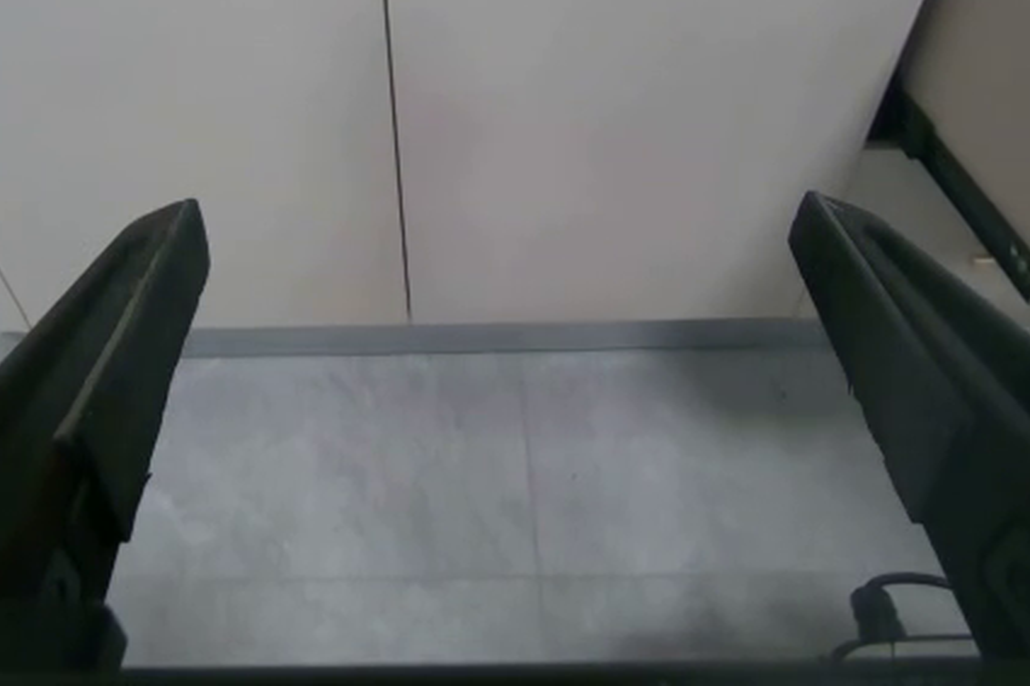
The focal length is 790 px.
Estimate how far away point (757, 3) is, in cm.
60.3
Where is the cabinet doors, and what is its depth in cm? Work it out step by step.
Location: (398, 32)
Edges: (393, 67), (890, 67)
Apparent size = 890 - 393 = 497 px
Real size ≈ 41.2 cm
Depth = focal length * real size / apparent size = 790 * 41.2 / 497 = 65.5 cm
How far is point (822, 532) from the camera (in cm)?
80.4
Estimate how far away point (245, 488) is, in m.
0.855
